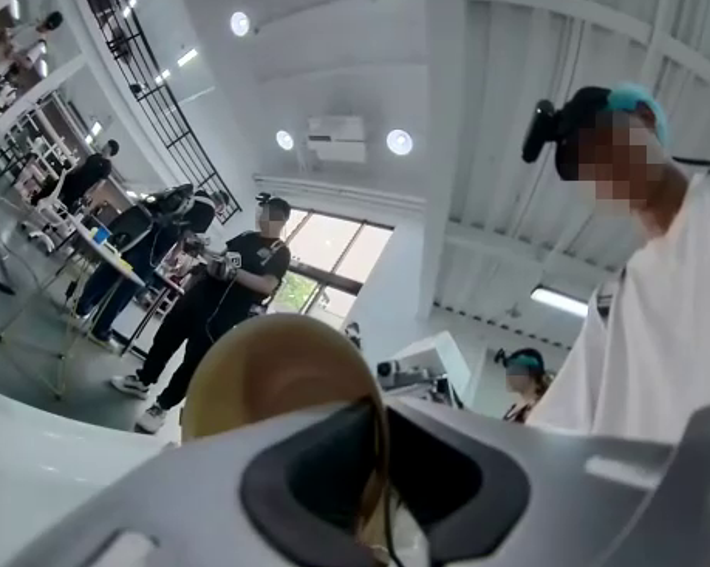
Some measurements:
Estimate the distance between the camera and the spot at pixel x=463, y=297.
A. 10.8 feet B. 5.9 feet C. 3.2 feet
A. 10.8 feet
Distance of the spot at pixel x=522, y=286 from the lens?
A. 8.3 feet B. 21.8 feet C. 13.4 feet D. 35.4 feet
A. 8.3 feet
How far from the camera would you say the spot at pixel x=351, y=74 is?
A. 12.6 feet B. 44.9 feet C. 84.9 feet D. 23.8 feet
A. 12.6 feet
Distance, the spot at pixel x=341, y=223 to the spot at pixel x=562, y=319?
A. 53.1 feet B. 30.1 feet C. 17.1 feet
C. 17.1 feet
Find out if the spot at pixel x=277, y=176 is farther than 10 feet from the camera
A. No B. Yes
B. Yes
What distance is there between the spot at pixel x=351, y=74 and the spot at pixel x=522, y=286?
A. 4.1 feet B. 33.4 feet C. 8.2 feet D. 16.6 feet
D. 16.6 feet
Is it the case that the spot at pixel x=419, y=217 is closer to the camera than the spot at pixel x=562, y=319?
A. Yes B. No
B. No
